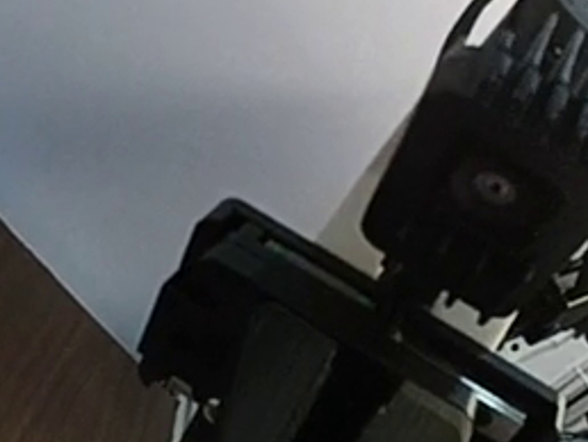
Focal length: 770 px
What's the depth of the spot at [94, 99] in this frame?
68.9 cm

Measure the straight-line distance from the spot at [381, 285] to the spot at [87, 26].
56.2 cm

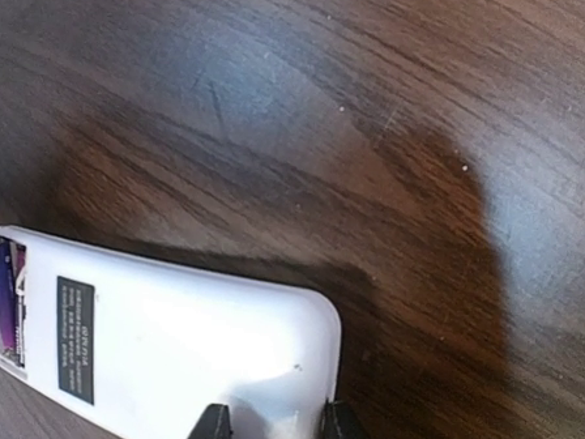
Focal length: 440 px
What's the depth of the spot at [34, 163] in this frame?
14.9 cm

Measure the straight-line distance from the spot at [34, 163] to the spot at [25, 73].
4.1 cm

